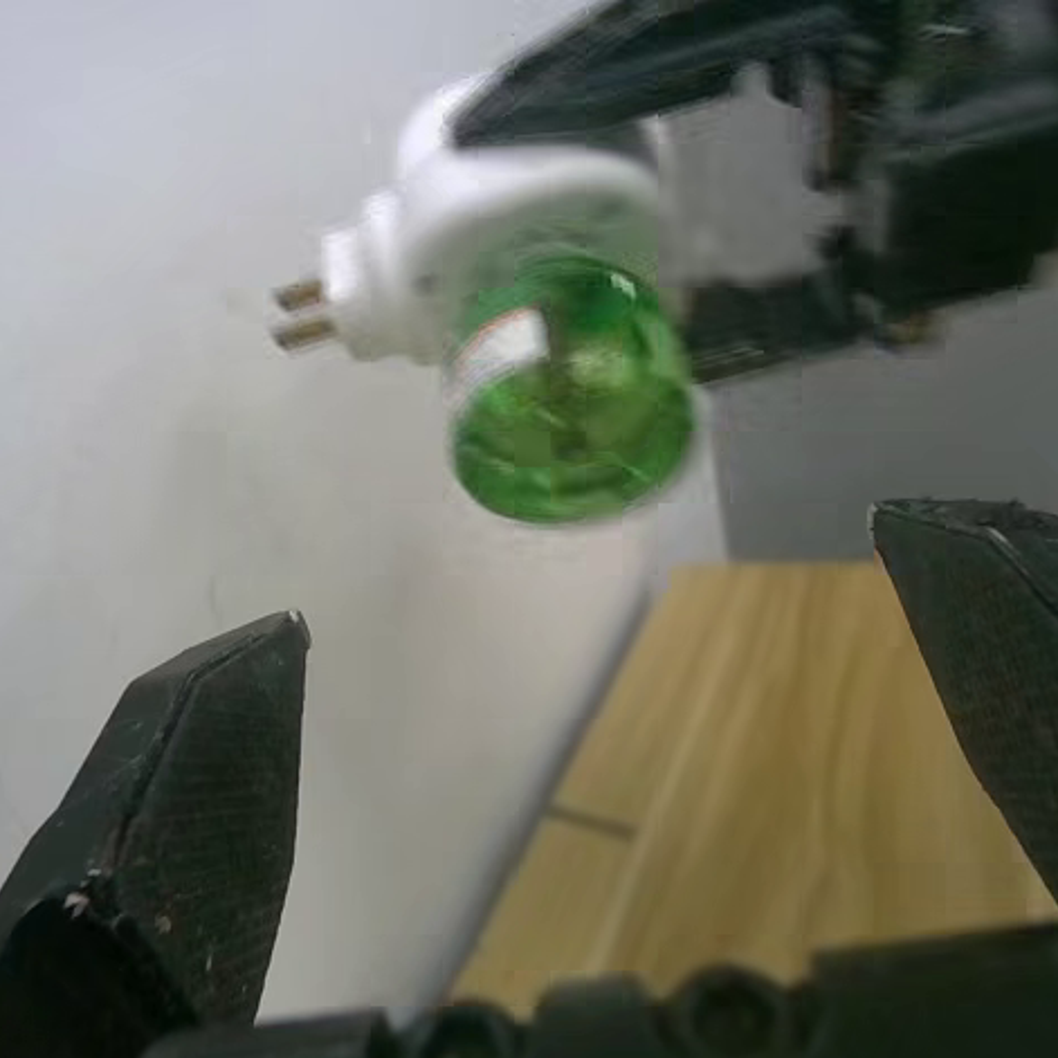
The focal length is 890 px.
### I'm wondering whether the green liquid bottle is less wide than 90 millimeters.
1) Yes
2) No
1) Yes

